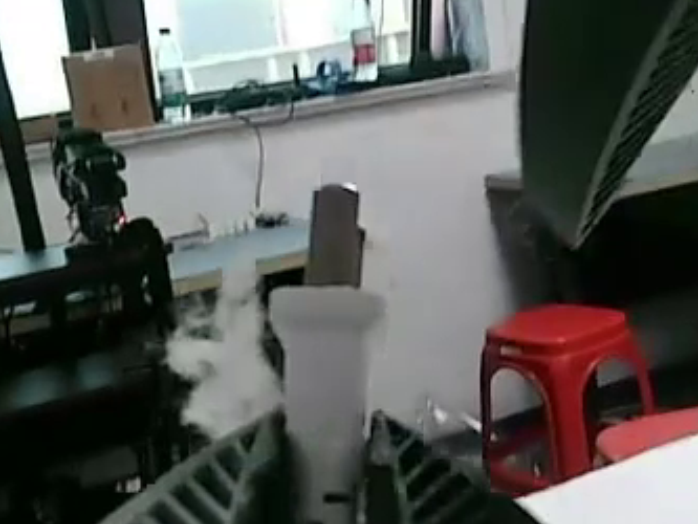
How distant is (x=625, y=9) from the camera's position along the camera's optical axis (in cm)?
11.4

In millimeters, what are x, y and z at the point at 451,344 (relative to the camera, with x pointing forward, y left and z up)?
(1983, -216, -174)

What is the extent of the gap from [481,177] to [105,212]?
3.528 feet

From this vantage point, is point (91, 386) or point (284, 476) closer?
point (284, 476)

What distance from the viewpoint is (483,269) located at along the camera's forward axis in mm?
1986

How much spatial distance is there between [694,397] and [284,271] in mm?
1011

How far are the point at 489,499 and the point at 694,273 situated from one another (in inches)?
78.78

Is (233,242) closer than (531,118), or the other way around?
(531,118)

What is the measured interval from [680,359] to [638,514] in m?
1.612

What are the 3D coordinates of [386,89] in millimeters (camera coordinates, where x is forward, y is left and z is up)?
(1865, -75, 342)

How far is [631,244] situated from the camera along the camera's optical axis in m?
1.926

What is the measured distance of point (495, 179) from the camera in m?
1.920

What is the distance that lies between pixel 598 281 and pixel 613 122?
1.855 meters

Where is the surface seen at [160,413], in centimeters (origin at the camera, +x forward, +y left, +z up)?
(119.4, 23.7, -19.1)

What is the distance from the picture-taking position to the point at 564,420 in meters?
1.584

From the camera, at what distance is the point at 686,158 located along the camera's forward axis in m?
1.732

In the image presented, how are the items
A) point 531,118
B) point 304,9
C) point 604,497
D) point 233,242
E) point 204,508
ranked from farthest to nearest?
point 304,9, point 233,242, point 604,497, point 531,118, point 204,508

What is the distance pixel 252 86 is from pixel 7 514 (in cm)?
94.5

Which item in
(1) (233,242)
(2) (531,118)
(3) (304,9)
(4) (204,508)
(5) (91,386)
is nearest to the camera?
(4) (204,508)

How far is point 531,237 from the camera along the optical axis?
6.609 ft

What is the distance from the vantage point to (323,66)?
6.277ft

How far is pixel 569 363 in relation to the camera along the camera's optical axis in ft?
5.124

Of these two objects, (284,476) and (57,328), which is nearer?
(284,476)
